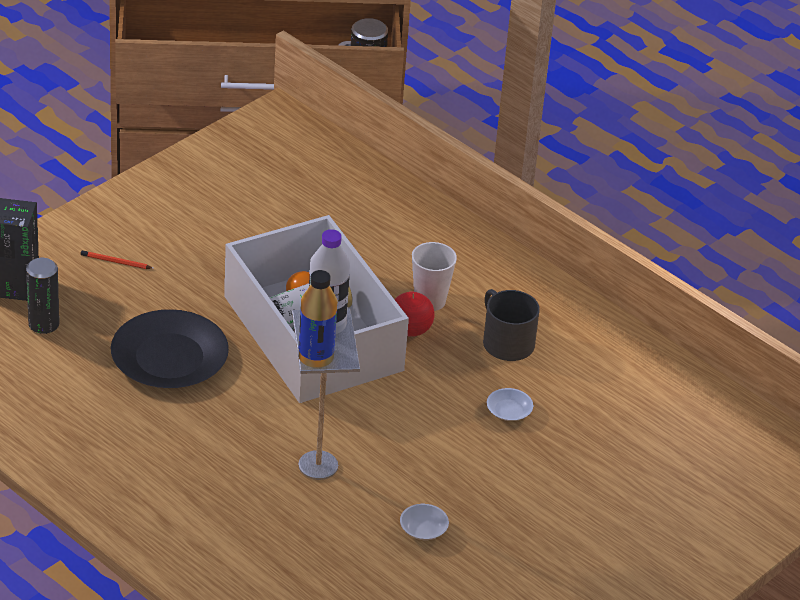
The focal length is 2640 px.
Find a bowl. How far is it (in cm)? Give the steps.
Position in the image: (509, 404)
Edges: (487, 404), (532, 404)
Size in pixels = 532 - 487 = 45 px
True size ≈ 7.6 cm
Depth = focal length * true size / size in pixels = 2640 * 7.6 / 45 = 445.9 cm
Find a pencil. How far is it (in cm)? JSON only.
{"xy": [115, 260], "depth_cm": 469.2}
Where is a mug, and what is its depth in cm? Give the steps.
Position in the image: (510, 324)
Edges: (509, 360), (513, 290)
Size in pixels = sqrt((513 - 509)^2 + (360 - 290)^2) = 70 px
True size ≈ 12.4 cm
Depth = focal length * true size / size in pixels = 2640 * 12.4 / 70 = 467.7 cm
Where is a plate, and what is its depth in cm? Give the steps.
Position in the image: (169, 348)
Edges: (111, 348), (228, 348)
Size in pixels = 228 - 111 = 117 px
True size ≈ 19.9 cm
Depth = focal length * true size / size in pixels = 2640 * 19.9 / 117 = 449.0 cm
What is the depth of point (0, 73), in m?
6.467
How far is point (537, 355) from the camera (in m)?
4.580
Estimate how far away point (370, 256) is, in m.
4.754
